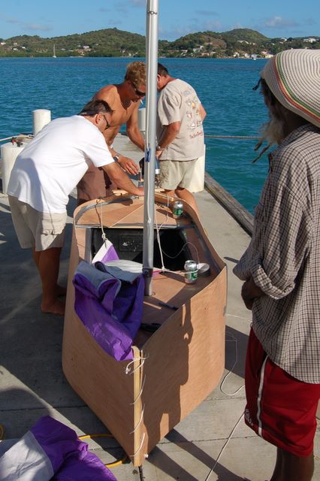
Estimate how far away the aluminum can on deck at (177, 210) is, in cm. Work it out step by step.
Opposite edges: (178, 200), (177, 218)
Real size ≈ 13.6 cm
Size in pixels = √((178 − 177)² + (218 − 200)²) = 18 px
Focal length ≈ 490 px
Depth = focal length × real size ÷ size in pixels = 490 × 13.6 ÷ 18 = 370.2 cm
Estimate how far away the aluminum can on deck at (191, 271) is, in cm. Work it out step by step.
Opposite edges: (191, 260), (191, 283)
Real size ≈ 13.8 cm
Size in pixels = 283 − 260 = 23 px
Depth = focal length × real size ÷ size in pixels = 490 × 13.8 ÷ 23 = 294.0 cm
